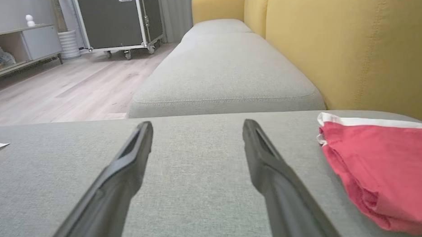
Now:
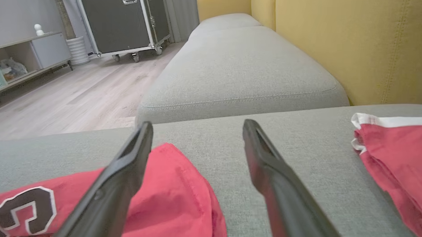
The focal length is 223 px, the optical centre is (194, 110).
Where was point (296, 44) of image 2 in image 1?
[282, 52]
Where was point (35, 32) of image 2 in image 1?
[26, 23]
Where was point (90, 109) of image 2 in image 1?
[79, 103]
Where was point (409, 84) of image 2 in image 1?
[377, 94]
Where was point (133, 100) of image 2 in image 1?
[123, 97]
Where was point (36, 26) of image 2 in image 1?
[27, 16]
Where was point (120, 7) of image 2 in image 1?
[115, 4]
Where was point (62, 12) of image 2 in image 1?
[55, 5]
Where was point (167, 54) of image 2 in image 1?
[159, 54]
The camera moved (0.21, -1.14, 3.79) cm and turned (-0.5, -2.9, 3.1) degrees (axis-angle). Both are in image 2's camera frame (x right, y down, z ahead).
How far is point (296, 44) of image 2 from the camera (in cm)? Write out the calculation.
Match in image 1: (282, 52)
Lens distortion: small
Corrected for the turn = (282, 52) rotated by (0.5, 2.9, -3.1) degrees = (292, 44)
Parallax in x = 292 - 296 = -4 px, too small to triangulate
Depth by eye ≈ 99.5 cm
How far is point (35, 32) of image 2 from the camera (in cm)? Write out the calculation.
Match in image 1: (26, 23)
Lens distortion: too large to triangulate
Depth by eye ≈ 266.1 cm
